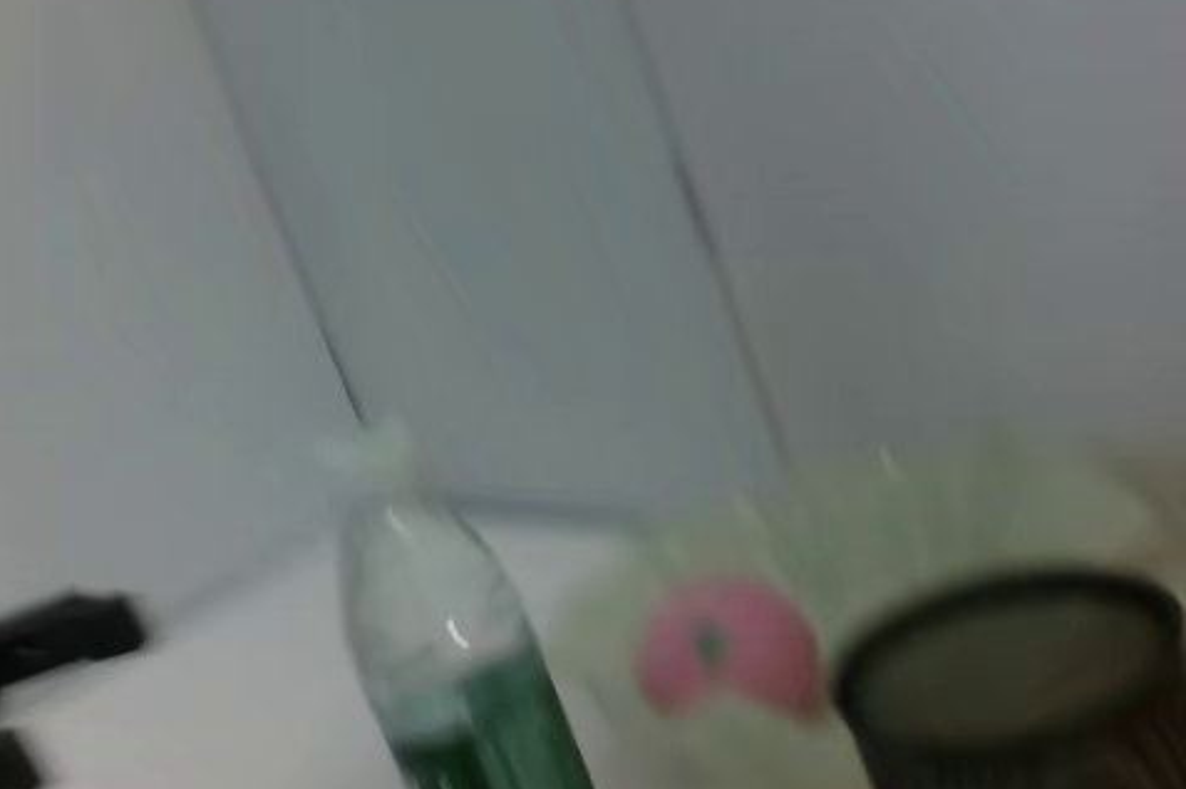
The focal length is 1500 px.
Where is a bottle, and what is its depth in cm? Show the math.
Pixel: (455, 710)
Opposite edges: (369, 699), (535, 634)
Span in the image = sqrt((535 - 369)^2 + (699 - 634)^2) = 178 px
Actual span ≈ 5.7 cm
Depth = focal length * actual span / span in the image = 1500 * 5.7 / 178 = 48.0 cm
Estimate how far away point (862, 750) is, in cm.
35.8
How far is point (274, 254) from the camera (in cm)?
100.7
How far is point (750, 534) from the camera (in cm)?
64.6
